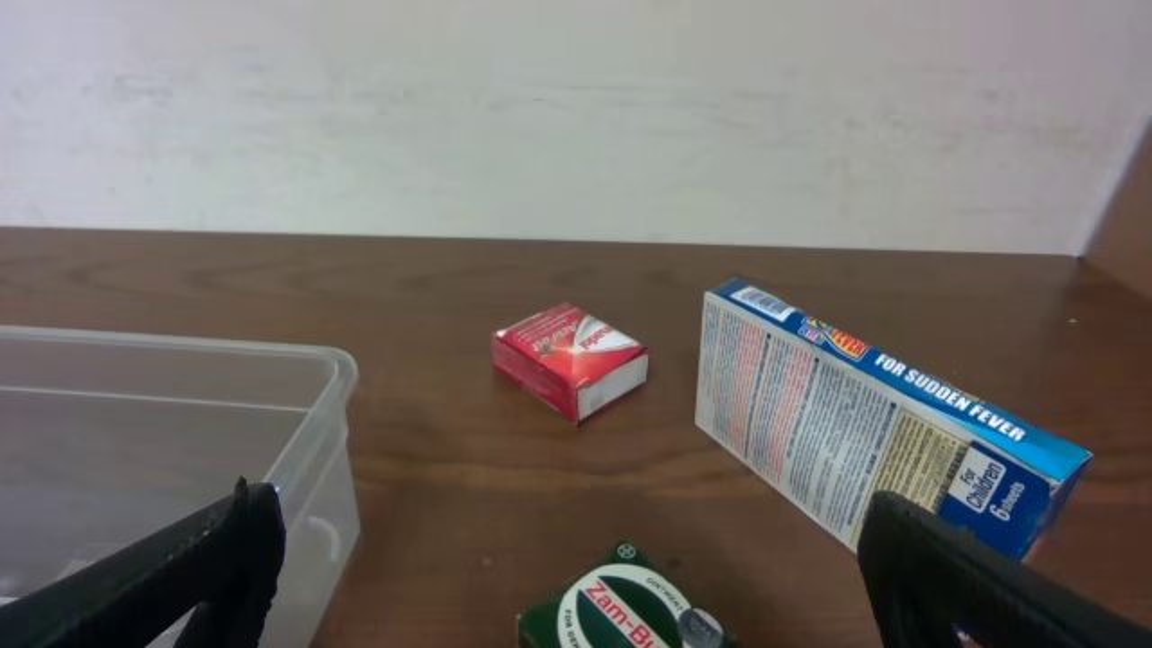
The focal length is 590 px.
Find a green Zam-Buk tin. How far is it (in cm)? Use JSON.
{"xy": [621, 614], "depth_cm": 23.3}
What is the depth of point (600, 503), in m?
0.317
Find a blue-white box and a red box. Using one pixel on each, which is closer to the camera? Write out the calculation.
Blue-white box: at (864, 427), depth ≈ 25.9 cm
Red box: at (571, 357), depth ≈ 37.3 cm
Depths: 25.9 < 37.3
Closer to the camera: blue-white box
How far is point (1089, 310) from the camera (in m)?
0.515
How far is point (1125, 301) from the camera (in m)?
0.530
